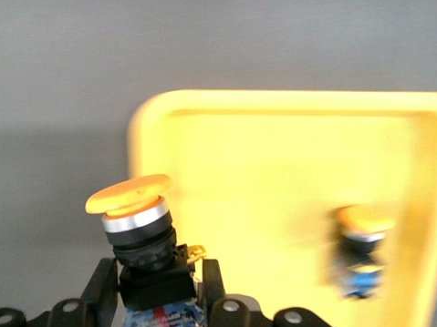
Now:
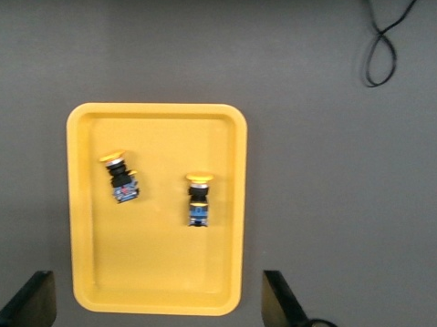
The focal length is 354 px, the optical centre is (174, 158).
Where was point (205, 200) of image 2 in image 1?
[376, 261]
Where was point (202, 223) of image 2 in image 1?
[365, 294]
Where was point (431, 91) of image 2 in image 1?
out of view
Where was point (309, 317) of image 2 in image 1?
on the gripper
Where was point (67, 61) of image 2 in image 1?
[126, 9]
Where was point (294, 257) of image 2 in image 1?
out of view
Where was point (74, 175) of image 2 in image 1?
hidden
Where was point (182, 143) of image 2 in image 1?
[330, 158]
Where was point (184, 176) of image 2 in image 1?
[332, 211]
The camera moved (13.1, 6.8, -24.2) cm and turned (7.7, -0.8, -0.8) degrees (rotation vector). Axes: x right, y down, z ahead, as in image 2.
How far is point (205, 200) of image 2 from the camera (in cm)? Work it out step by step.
In image 1: (376, 261)
Lens distortion: small
Corrected for the turn = (376, 261) rotated by (-7.7, 0.8, 0.8) degrees = (391, 319)
Shift in x = 391 - 205 = 186 px
Pixels from centre = 391 - 174 = 217 px
Depth = (focal length * move right - pixels from centre * move ahead) / shift = (354 * 13.1 - 217 * (-24.2)) / 186 = (4637.4 - (-5251.4)) / 186 = 9888.8 / 186 = 53.2 cm
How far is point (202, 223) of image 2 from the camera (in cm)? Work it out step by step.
In image 1: (365, 294)
Lens distortion: small
Corrected for the turn = (365, 294) rotated by (-7.7, 0.8, 0.8) degrees = (382, 356)
Shift in x = 382 - 202 = 180 px
Pixels from centre = 382 - 174 = 208 px
Depth = (focal length * move right - pixels from centre * move ahead) / shift = (354 * 13.1 - 208 * (-24.2)) / 180 = (4637.4 - (-5033.6)) / 180 = 9671 / 180 = 53.7 cm
